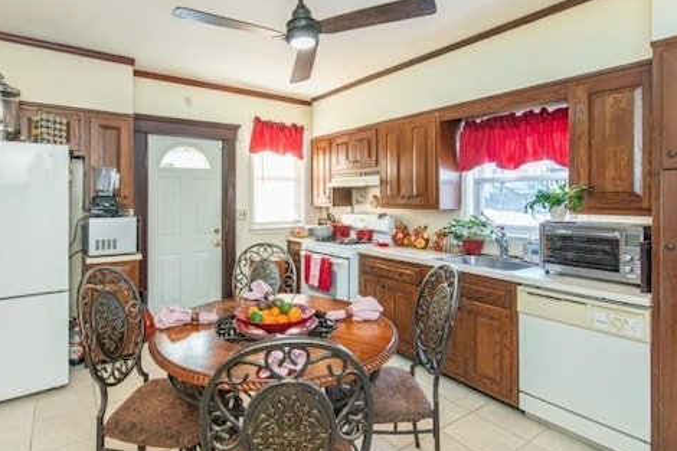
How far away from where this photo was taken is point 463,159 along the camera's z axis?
3612 millimetres

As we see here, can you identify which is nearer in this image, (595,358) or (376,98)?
(595,358)

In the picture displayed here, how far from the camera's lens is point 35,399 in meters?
2.65

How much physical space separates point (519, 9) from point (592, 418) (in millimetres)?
2557

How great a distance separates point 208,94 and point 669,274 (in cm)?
410

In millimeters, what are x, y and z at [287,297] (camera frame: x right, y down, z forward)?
(-307, 411, 2349)

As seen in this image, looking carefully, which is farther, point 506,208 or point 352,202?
point 352,202

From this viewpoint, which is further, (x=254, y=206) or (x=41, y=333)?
(x=254, y=206)

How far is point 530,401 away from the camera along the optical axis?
8.85 feet

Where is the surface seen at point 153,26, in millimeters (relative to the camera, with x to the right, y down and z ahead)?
(-1399, -1499, 2826)

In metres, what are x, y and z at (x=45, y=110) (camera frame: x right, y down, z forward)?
(-2.45, -0.96, 3.08)

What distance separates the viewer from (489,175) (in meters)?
3.63

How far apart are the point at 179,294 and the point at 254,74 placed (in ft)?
8.06

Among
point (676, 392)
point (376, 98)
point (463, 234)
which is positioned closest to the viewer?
point (676, 392)

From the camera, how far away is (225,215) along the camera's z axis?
4.46m

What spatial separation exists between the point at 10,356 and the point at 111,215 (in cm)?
124

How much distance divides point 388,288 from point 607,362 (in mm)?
1593

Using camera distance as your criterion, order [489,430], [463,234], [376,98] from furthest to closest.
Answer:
[376,98] → [463,234] → [489,430]

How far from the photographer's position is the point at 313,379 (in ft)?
4.61

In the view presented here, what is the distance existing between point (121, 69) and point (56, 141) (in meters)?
0.90

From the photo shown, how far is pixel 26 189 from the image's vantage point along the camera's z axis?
252 centimetres

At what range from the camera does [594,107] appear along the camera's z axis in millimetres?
2568

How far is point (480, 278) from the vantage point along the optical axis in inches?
114
